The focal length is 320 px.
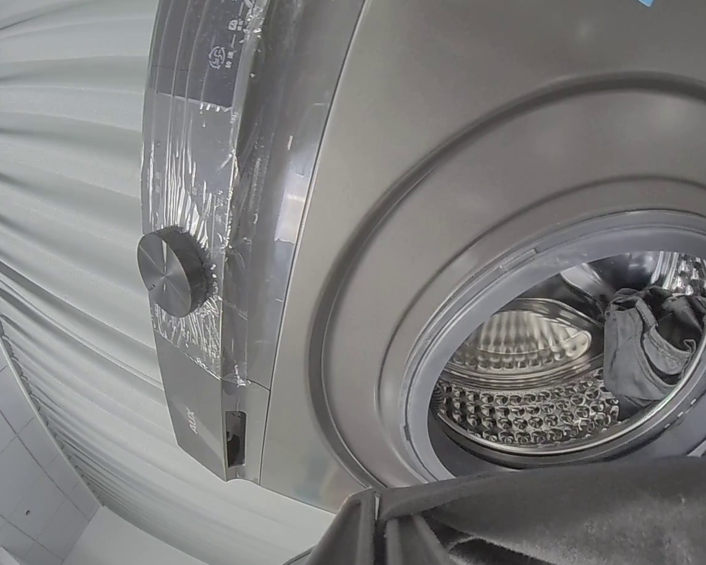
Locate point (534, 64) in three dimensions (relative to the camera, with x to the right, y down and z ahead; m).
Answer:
(0.075, -0.096, 0.114)

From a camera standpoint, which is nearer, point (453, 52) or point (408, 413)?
point (453, 52)

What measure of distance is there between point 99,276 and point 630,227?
138.8 centimetres

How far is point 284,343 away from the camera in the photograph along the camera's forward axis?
214 millimetres

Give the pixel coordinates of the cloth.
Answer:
(668, 533)

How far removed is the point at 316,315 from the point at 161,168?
13.3cm

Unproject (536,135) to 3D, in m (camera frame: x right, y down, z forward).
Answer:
(0.083, -0.070, 0.131)

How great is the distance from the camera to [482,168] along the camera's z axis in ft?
0.476

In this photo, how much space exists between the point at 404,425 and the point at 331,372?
72mm

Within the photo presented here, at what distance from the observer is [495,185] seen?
0.148 metres

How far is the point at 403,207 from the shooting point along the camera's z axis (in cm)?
16.2

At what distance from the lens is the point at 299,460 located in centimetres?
29.2

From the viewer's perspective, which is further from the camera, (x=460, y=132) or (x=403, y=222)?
(x=403, y=222)

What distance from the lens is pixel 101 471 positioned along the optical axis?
214.1 centimetres

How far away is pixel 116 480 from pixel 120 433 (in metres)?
1.162

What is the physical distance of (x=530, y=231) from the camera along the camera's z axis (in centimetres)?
15.4

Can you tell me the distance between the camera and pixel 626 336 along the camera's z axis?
1.073 feet

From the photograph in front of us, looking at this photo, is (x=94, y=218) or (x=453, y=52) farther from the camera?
(x=94, y=218)
